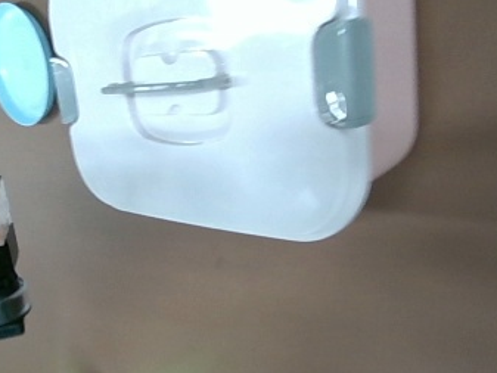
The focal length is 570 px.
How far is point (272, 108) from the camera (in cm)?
39.9
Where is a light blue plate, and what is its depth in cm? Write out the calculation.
Position in the image: (18, 52)
Edges: (13, 5), (23, 124)
Span in the image = sqrt((23 - 13)**2 + (124 - 5)**2) = 119 px
Real span ~ 18.4 cm
Depth = focal length * real span / span in the image = 570 * 18.4 / 119 = 88.1 cm
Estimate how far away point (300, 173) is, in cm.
39.9
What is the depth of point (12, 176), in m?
1.039
